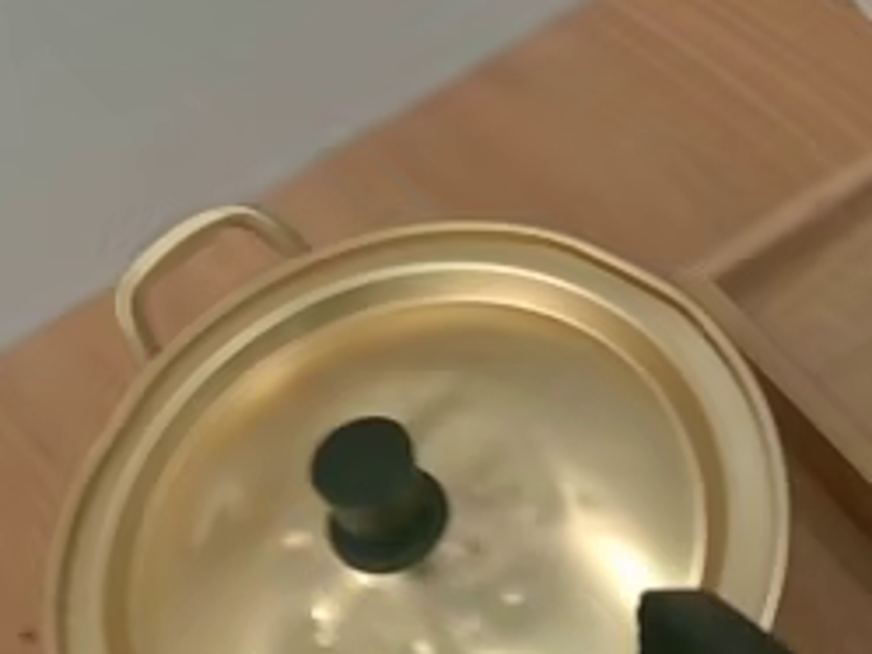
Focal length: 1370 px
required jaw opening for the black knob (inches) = 0.8
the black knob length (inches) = 1.2
